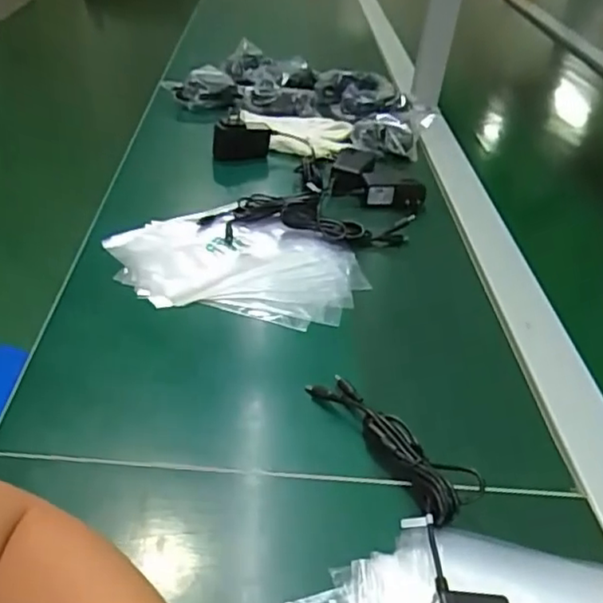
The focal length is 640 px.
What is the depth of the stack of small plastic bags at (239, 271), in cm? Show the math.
Endpoints: (102, 242), (371, 287)
True size ≈ 26.7 cm
Size in pixels = sqrt((371 - 102)^2 + (287 - 242)^2) = 273 px
Distance = focal length * true size / size in pixels = 640 * 26.7 / 273 = 62.6 cm
